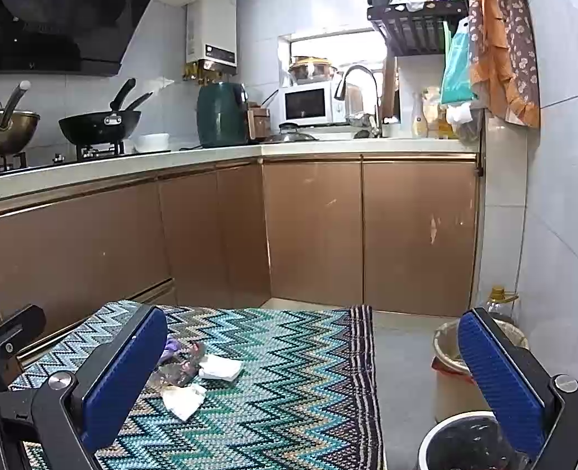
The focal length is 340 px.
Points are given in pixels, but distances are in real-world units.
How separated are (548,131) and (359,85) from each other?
1219 mm

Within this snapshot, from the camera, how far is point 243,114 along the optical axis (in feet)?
4.970

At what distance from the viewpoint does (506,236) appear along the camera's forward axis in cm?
93.7

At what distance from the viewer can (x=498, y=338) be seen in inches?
3.49

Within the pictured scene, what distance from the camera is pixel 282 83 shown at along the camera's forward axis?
6.262 ft

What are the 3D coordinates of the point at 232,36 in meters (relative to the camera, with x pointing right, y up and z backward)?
(-0.360, 1.178, -1.789)

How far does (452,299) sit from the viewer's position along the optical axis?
1.248m

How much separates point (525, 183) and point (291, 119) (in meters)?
1.346

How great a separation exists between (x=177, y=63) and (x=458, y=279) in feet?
5.715

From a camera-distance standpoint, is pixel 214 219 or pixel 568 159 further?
pixel 214 219

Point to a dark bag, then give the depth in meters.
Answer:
(460,446), 0.553 meters

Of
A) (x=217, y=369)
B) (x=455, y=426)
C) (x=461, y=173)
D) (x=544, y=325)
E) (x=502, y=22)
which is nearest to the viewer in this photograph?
(x=217, y=369)

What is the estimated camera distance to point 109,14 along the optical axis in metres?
0.989

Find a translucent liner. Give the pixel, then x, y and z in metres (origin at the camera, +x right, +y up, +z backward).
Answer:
(443, 344), at (0.425, -0.316, -0.858)

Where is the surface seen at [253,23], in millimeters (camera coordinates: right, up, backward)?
(-248, 1328, -1868)

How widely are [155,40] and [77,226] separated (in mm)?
1237

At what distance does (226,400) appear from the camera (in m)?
0.439

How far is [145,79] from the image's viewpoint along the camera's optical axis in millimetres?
1459

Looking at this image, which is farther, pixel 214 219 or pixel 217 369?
pixel 214 219
